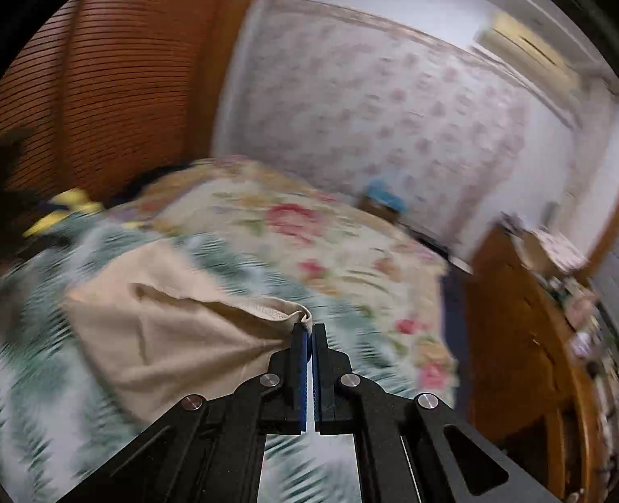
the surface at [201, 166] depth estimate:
4 ft
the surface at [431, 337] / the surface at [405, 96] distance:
5 ft
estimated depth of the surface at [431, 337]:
3 ft
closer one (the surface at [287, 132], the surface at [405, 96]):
The surface at [405, 96]
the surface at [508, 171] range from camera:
5 ft
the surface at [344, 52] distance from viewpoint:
5 ft
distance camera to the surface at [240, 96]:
6 ft
